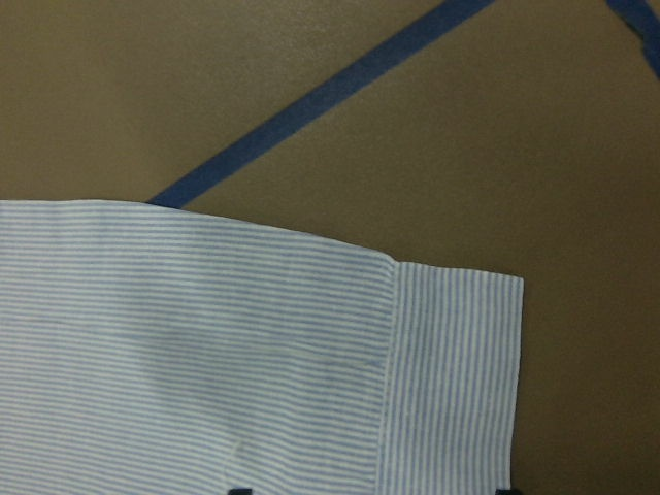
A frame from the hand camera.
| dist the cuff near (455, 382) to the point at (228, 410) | 8.5 centimeters |
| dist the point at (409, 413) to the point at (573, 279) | 7.2 centimeters |
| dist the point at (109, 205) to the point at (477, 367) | 15.6 centimeters |
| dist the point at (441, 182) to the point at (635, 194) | 6.2 centimeters |
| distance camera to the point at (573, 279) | 15.9 centimeters |
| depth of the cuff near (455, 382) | 16.6 centimeters |
